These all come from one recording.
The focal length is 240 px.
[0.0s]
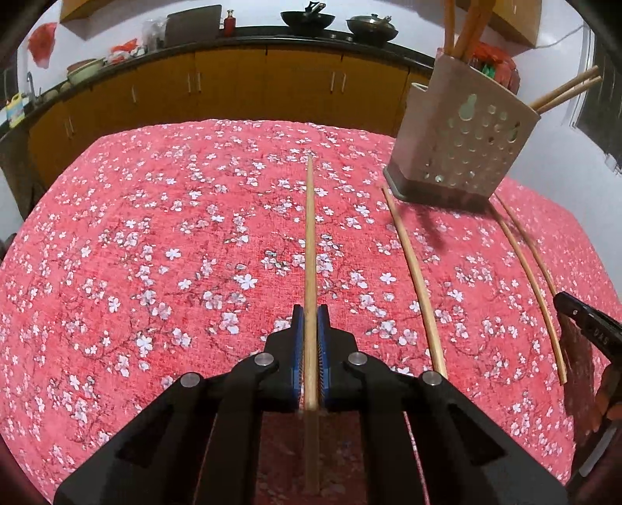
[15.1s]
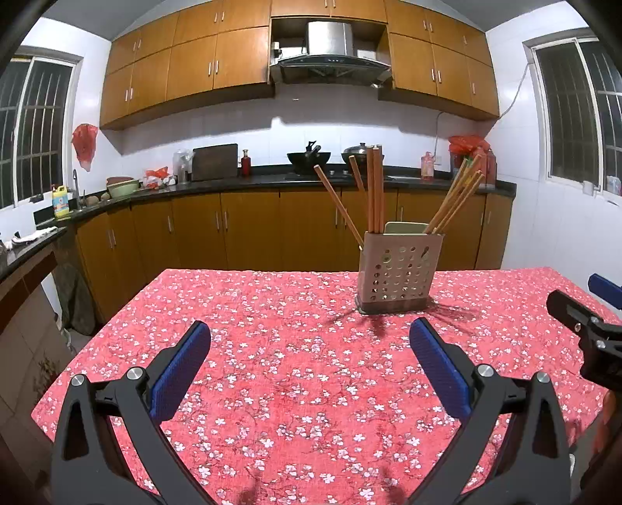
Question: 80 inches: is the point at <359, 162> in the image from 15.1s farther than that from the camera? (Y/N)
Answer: N

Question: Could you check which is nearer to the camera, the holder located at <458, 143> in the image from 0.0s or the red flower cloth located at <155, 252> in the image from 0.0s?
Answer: the red flower cloth

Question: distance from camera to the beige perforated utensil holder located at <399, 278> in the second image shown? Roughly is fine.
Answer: 14 inches

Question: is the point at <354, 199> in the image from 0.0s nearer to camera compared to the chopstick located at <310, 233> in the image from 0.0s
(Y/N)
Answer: N

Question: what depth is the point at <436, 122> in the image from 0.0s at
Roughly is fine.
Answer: 6 inches

